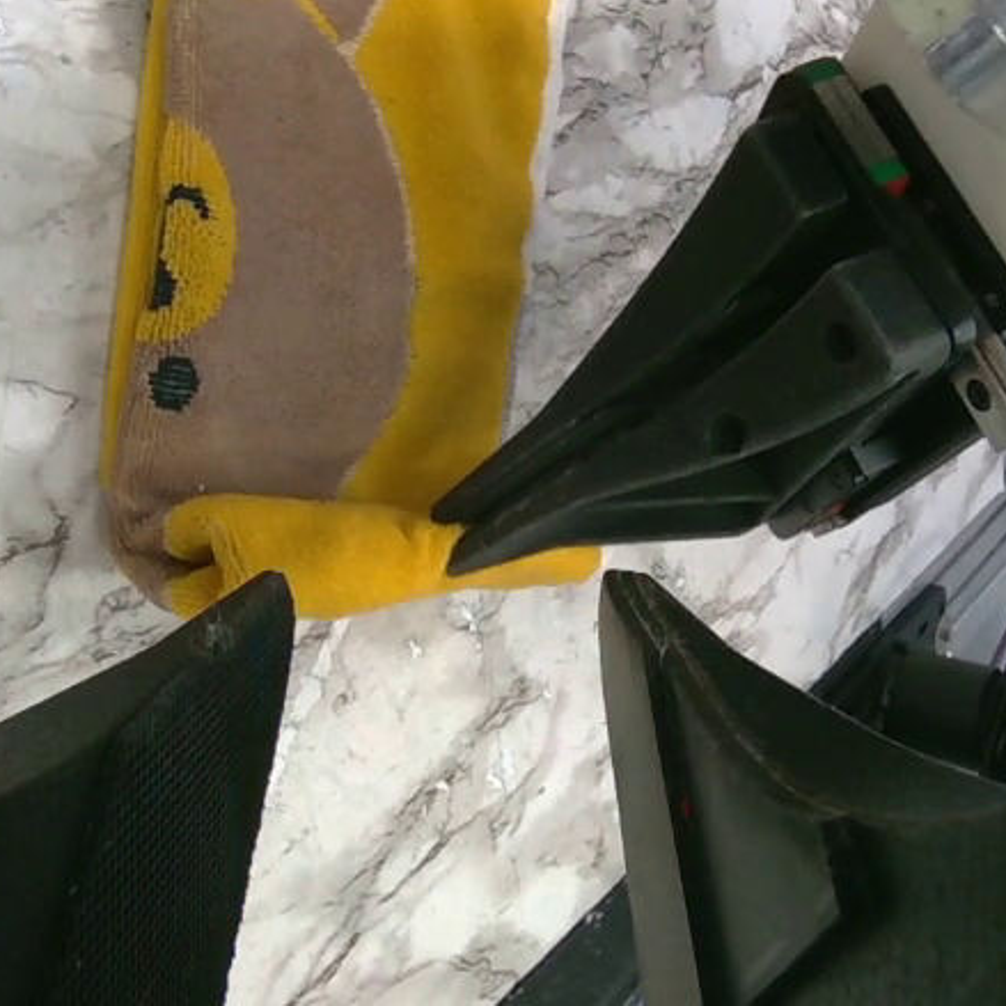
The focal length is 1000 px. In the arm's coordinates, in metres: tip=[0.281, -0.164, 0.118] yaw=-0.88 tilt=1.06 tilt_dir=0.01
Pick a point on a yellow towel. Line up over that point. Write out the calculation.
Yellow towel: at (351, 44)
Spot straight below the gripper: (119, 515)
Gap right in the picture: about 0.063 m
Gap up in the picture: about 0.109 m
Picture right, in the arm's axes = (cos(yaw), sin(yaw)) = (cos(-0.88), sin(-0.88)) = (0.637, -0.771)
Picture up, in the arm's axes = (-sin(yaw), cos(yaw)) = (0.771, 0.637)
Move = gap right * picture right + gap up * picture up = 0.063 * (0.637, -0.771) + 0.109 * (0.771, 0.637) = (0.124, 0.021) m
Goal = tip + move = (0.281, -0.164) + (0.124, 0.021) = (0.405, -0.143) m
Length of the move = sqrt(0.124^2 + 0.021^2) = 0.126 m
Already lined up (within 0.02 m)? 0.126 >= 0.02, so no
